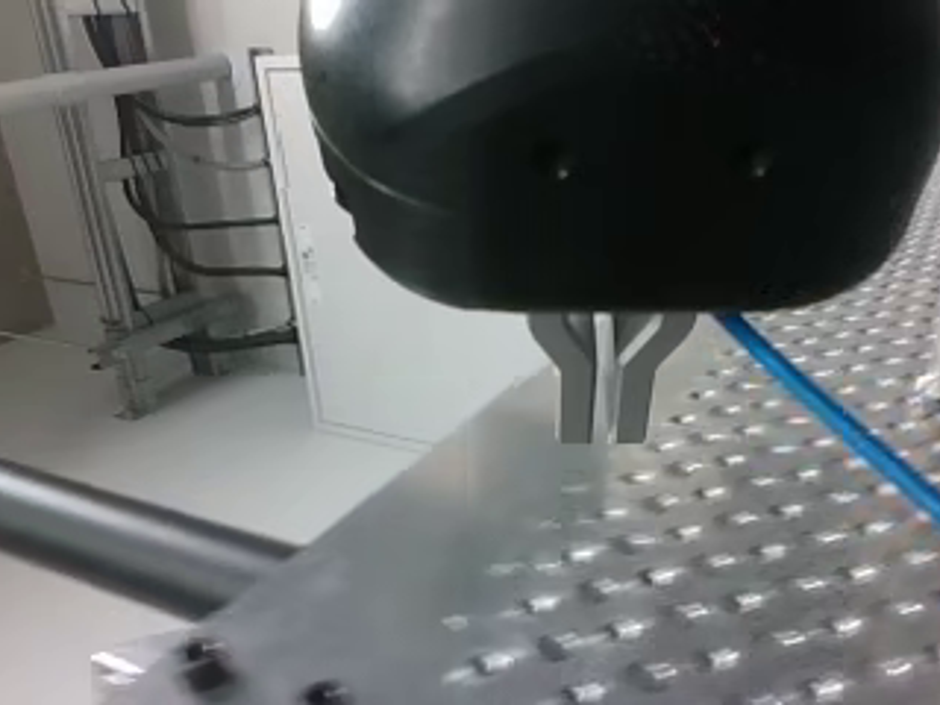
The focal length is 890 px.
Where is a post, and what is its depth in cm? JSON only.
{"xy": [148, 550], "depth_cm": 27.5}
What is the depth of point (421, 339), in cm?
158.9
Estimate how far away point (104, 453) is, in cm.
173.7
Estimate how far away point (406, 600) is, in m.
0.197
